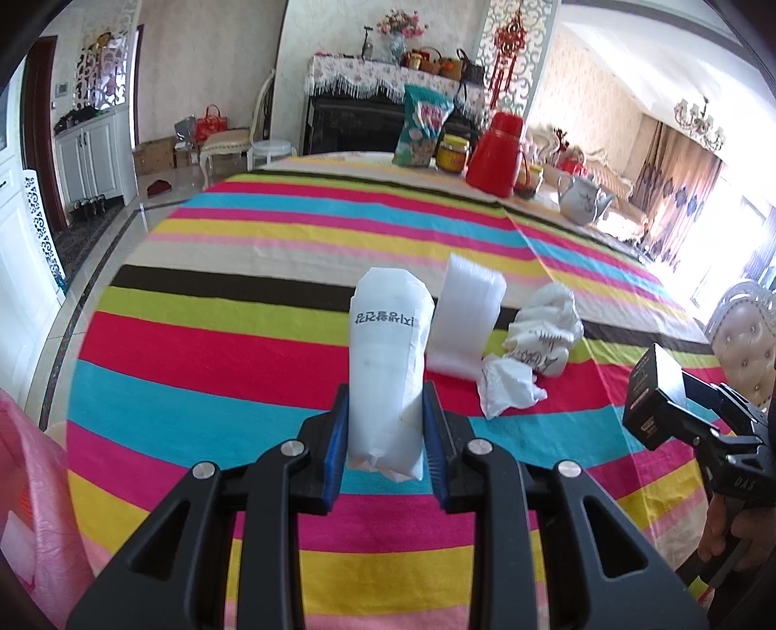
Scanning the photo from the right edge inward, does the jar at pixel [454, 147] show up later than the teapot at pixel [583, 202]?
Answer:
yes
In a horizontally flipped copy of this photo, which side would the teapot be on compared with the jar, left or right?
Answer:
left
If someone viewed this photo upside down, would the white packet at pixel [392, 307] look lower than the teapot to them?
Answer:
no
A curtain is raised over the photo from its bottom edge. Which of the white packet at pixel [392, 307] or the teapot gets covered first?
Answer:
the white packet
